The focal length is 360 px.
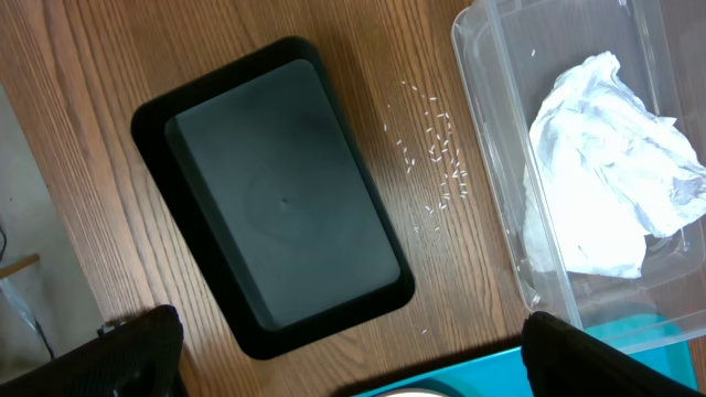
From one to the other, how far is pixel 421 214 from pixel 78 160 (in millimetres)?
364

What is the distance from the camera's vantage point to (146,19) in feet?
1.148

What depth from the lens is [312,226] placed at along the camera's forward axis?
37.7 centimetres

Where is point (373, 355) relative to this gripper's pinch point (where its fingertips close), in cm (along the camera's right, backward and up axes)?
(2.2, -30.4, -14.0)

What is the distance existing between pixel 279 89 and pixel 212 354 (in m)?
0.301

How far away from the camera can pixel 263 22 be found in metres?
0.348

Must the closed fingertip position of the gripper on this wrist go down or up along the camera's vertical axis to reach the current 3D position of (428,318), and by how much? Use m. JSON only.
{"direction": "down", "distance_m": 0.095}

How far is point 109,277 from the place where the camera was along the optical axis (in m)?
0.391

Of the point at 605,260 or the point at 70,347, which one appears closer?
the point at 605,260

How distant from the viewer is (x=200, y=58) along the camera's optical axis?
35.4 cm

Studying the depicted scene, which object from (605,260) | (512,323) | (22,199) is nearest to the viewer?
(605,260)

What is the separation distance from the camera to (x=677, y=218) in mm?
301

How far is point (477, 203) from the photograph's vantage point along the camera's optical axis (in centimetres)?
37.1

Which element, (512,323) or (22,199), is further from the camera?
(22,199)

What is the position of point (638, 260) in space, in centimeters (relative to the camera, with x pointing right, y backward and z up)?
(27.4, -34.2, -5.9)

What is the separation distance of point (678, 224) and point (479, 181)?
16.7cm

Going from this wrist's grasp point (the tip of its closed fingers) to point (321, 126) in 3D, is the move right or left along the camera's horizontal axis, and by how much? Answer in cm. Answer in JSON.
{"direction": "left", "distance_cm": 3.2}

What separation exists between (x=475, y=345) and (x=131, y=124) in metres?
0.416

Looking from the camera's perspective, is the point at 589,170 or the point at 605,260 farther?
the point at 605,260

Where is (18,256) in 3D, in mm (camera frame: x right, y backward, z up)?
(-1212, -1278, -203)

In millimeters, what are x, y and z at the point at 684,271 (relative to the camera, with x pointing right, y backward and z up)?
(346, -372, -75)

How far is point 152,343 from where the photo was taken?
0.268 ft

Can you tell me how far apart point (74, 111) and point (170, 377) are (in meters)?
0.389

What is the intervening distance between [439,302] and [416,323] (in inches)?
1.36

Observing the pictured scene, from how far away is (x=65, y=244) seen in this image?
1.264 meters

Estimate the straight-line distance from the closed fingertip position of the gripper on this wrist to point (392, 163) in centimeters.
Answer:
28.3

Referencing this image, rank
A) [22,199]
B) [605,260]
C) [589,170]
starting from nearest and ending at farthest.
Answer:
[589,170] < [605,260] < [22,199]
